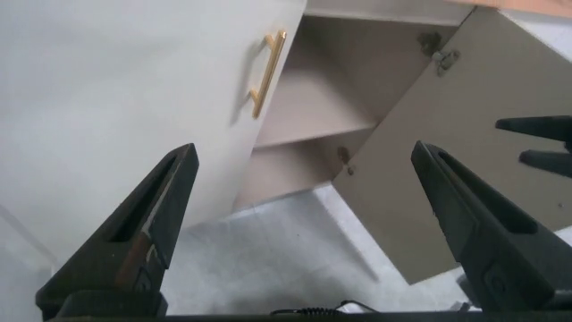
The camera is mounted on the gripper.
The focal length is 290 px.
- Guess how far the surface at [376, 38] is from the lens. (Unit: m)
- 0.72 metres
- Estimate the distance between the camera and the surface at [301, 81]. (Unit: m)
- 0.78 metres
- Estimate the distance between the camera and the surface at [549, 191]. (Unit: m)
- 0.53 metres
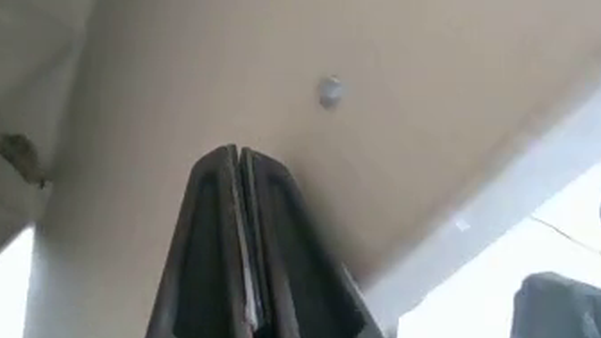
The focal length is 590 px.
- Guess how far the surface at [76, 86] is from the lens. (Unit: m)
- 0.48 metres
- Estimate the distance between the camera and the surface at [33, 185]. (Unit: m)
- 0.57 metres
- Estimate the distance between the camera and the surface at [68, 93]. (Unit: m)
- 0.50 metres
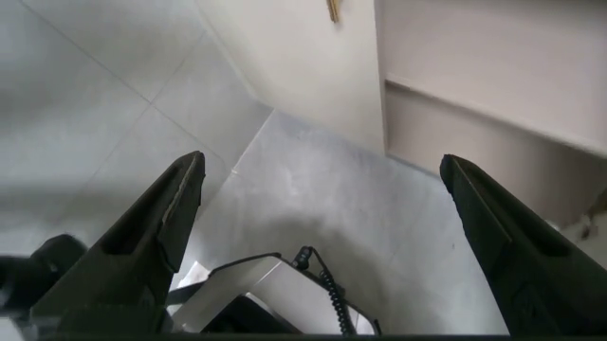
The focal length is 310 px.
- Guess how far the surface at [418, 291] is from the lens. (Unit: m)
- 0.75 metres
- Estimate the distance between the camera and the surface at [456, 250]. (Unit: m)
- 0.75 metres
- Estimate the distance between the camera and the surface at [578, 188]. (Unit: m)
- 0.60 metres
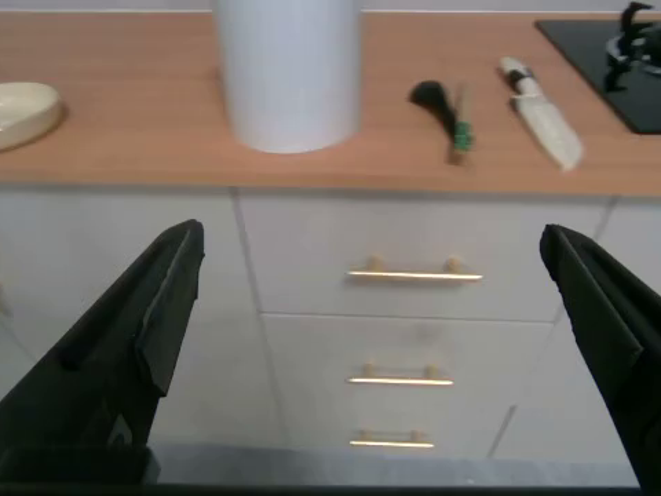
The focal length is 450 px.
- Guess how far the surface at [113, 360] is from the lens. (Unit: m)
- 0.09 metres
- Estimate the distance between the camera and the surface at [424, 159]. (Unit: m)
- 0.47 metres
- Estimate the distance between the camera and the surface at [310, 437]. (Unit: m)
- 0.98 metres
